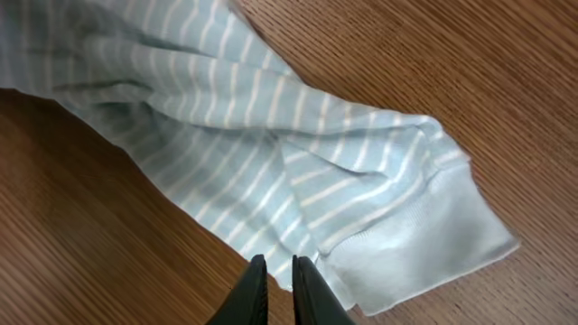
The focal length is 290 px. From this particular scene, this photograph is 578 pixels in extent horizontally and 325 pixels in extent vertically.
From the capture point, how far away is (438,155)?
0.131 m

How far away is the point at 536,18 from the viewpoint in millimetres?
123

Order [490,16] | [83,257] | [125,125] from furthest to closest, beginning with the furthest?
[83,257]
[125,125]
[490,16]

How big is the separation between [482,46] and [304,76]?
0.080 m

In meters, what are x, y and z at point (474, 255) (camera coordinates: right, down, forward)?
(0.090, 0.045, 0.139)

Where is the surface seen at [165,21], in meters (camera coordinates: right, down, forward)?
(-0.061, -0.071, 0.146)

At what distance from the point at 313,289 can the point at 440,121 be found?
105 millimetres

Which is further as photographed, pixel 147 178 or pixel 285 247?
pixel 147 178

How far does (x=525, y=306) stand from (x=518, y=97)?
100mm

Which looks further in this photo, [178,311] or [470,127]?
[178,311]

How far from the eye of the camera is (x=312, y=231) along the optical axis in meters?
0.142

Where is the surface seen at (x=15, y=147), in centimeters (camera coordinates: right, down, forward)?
(-17.4, -0.9, 18.7)

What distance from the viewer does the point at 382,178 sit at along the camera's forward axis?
12.8 centimetres

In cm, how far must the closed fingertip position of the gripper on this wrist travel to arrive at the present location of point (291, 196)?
5.2

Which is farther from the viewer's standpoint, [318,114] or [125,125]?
[125,125]

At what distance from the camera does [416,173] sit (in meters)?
0.127

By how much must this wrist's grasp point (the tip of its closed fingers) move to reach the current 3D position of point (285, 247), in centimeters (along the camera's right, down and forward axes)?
(0.0, 0.9, 5.5)

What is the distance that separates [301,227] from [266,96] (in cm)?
6.6

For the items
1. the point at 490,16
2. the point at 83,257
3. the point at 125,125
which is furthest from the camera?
the point at 83,257

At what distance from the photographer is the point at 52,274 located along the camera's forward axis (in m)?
0.196

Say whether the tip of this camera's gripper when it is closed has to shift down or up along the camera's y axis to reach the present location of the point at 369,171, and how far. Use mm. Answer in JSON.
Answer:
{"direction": "up", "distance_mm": 30}

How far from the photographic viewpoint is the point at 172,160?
0.521ft

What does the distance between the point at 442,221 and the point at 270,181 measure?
0.083 meters

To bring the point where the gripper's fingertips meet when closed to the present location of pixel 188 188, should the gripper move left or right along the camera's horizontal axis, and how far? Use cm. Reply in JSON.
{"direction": "left", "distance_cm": 5.2}

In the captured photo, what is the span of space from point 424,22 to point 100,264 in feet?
0.751

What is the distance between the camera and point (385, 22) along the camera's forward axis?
0.135 metres

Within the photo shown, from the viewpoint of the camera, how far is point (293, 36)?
0.143 meters
